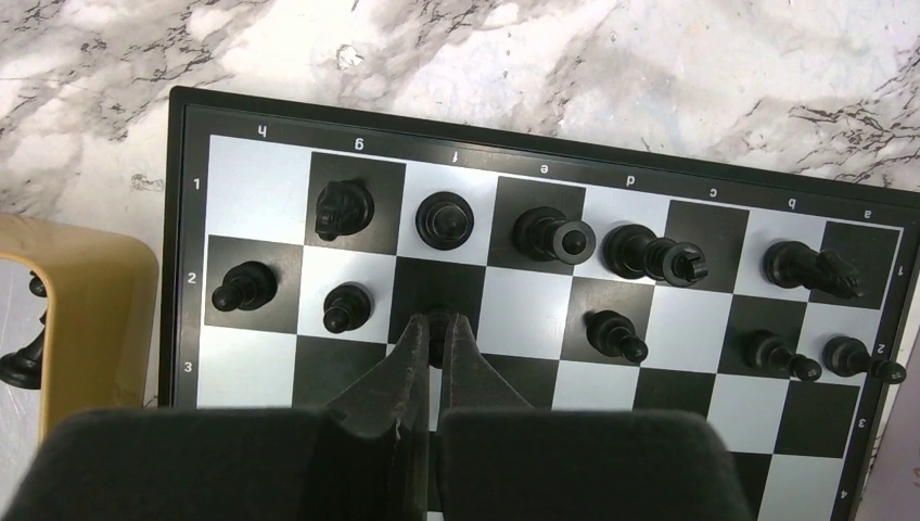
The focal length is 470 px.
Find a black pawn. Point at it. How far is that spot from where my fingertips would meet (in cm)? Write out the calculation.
Where the fingertips would meet: pixel (441, 325), depth: about 14.9 cm
Black pawn: pixel (247, 290), depth: about 15.1 cm
Ahead = object depth - fingertip depth = 15.1 - 14.9 = 0.2 cm
Right of the fingertips: about -6.3 cm
Down from the fingertips: about -1.1 cm
Distance = sqrt(ahead^2 + right^2 + down^2) = sqrt(0.2^2 + (-6.3)^2 + (-1.1)^2) = 6.4 cm
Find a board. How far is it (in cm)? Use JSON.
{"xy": [259, 151], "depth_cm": 15.4}
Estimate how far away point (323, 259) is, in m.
0.16
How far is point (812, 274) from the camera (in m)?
0.16
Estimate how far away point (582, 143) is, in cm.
16.4
